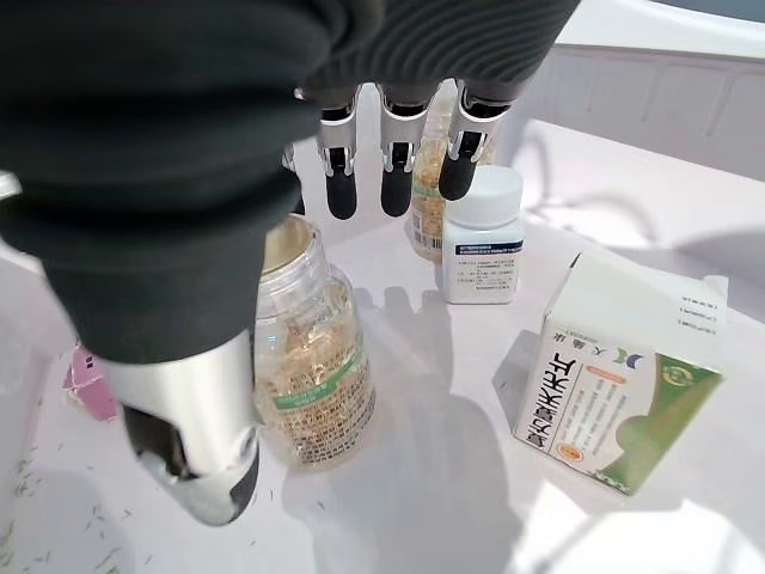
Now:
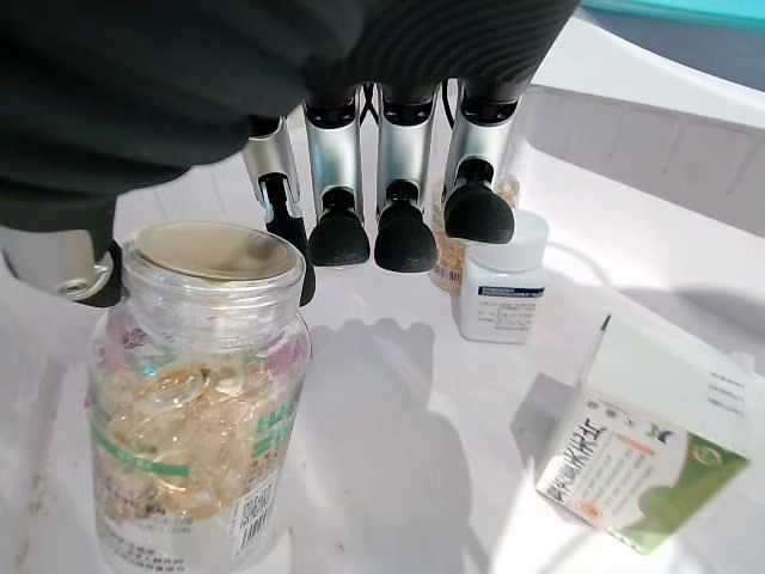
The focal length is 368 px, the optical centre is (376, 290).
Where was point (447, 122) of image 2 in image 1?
hidden
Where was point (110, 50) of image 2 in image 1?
on the gripper
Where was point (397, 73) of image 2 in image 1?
on the gripper
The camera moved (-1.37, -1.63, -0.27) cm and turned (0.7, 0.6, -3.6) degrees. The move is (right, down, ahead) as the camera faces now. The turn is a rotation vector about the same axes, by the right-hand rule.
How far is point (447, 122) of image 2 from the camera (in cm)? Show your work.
Match in image 1: hidden, so can't triangulate
Estimated depth ≈ 25.9 cm
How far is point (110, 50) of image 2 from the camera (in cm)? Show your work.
Match in image 1: it moves with the camera, so can't triangulate
Estimated depth ≈ 4.1 cm
